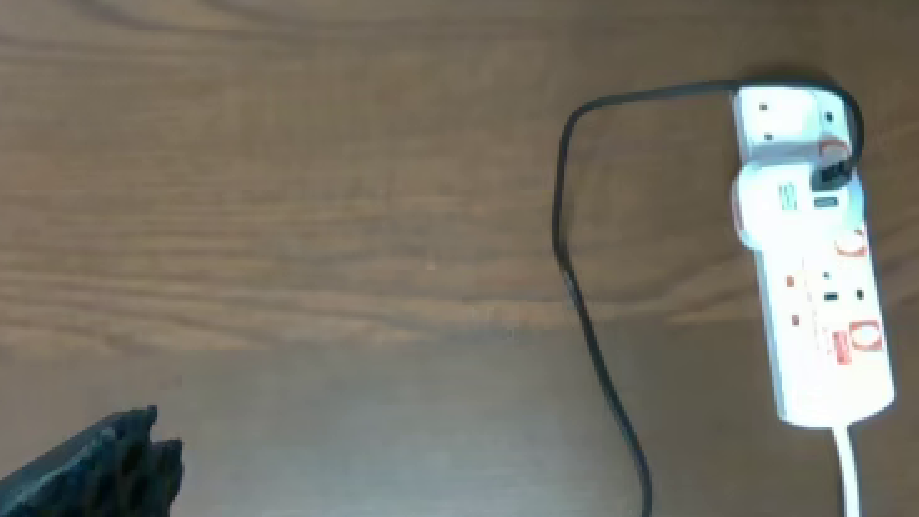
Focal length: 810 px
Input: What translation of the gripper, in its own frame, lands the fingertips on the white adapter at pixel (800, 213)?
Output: Right by 5.8 inches, down by 5.7 inches, forward by 12.9 inches
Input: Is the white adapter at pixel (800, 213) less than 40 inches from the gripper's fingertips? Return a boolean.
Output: True
